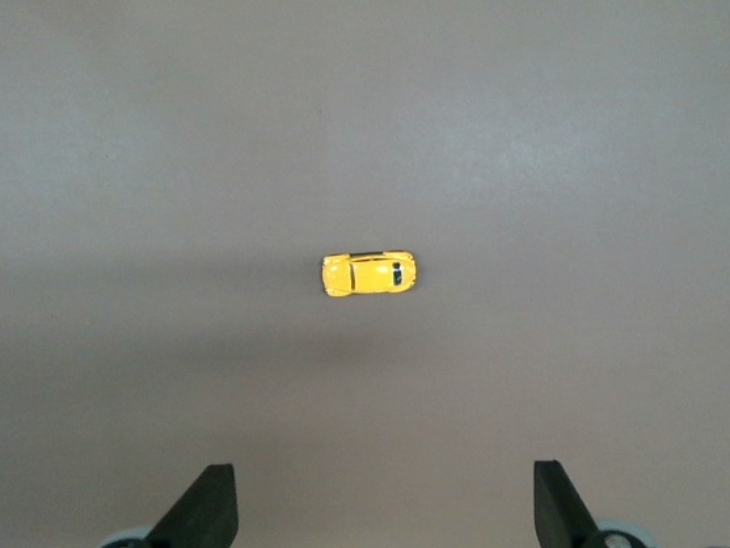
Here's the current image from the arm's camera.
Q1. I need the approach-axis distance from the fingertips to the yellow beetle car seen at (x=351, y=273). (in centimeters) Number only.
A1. 39.5

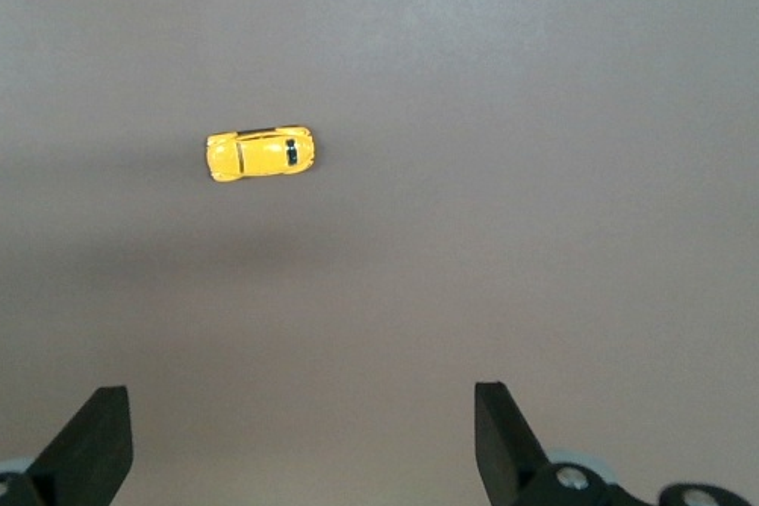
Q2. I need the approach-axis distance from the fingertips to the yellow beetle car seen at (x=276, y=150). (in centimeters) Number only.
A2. 39.7

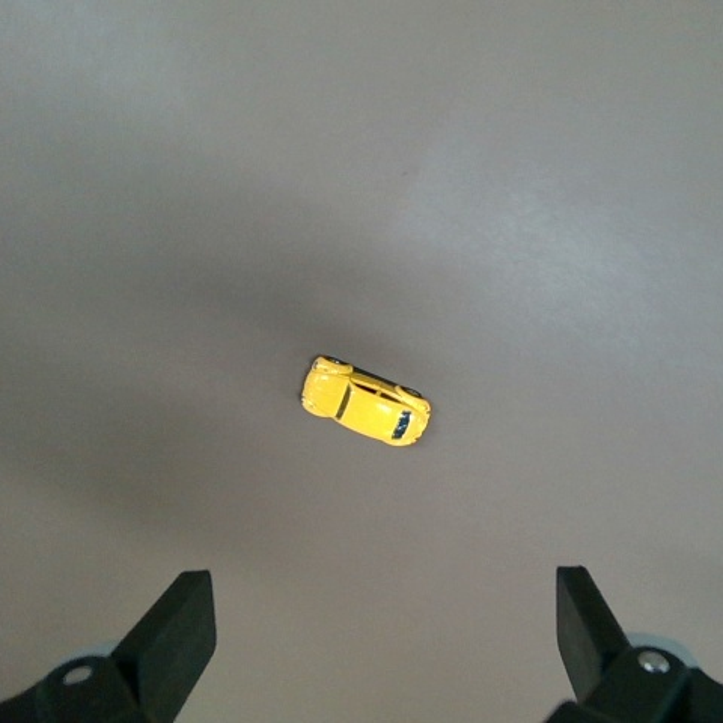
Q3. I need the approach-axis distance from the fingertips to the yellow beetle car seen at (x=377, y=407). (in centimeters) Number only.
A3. 29.4

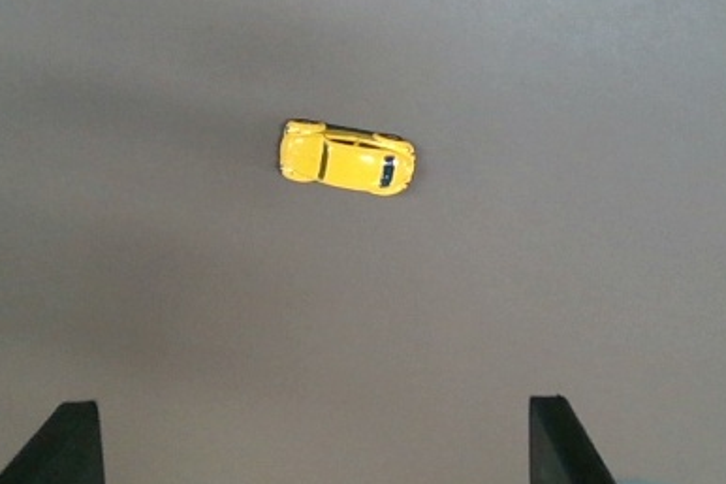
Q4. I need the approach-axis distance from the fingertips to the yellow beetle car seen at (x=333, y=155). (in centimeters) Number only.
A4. 39.0

